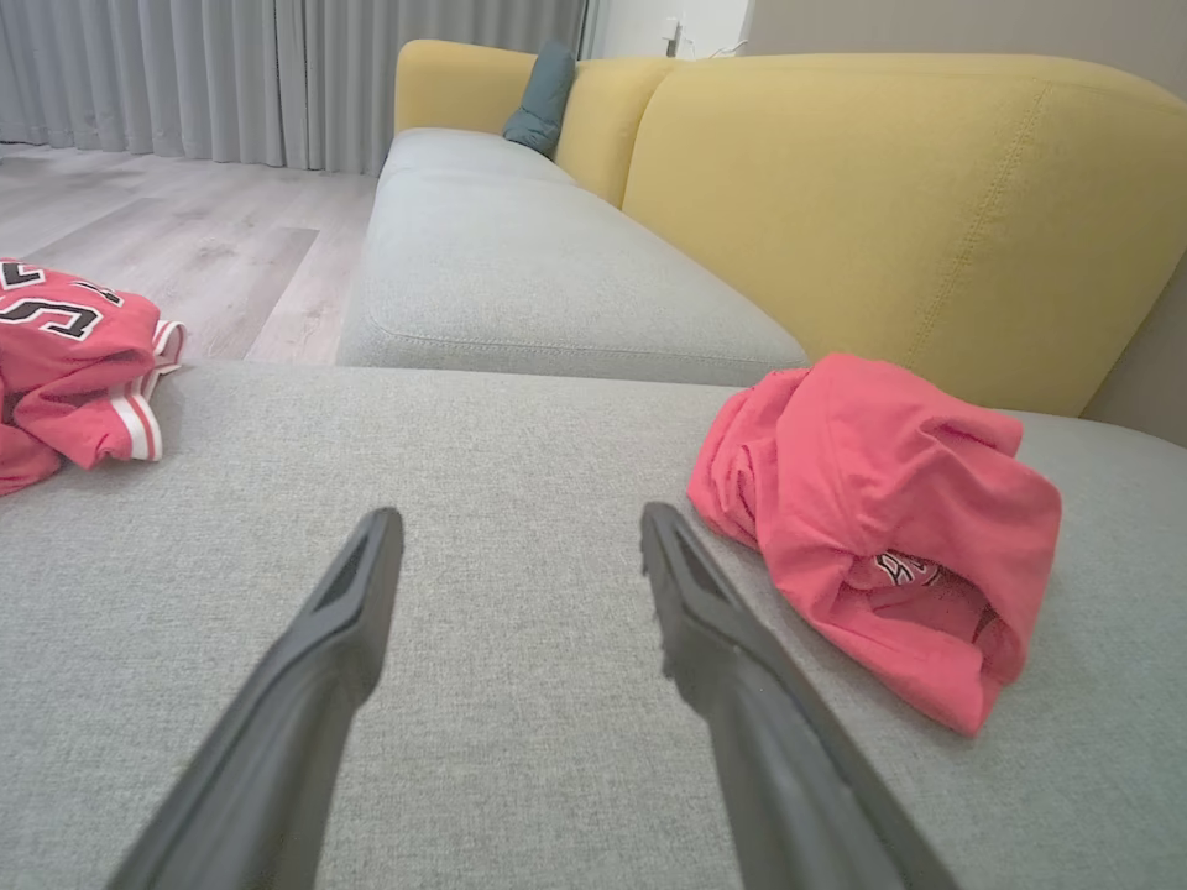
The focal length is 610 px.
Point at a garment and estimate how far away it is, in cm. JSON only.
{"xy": [861, 477], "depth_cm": 24.8}
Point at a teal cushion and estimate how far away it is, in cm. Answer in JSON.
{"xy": [532, 127], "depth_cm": 221.6}
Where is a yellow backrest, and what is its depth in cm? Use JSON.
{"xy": [944, 202], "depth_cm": 60.9}
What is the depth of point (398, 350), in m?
0.617
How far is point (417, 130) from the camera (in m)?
2.471
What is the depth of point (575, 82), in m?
2.083
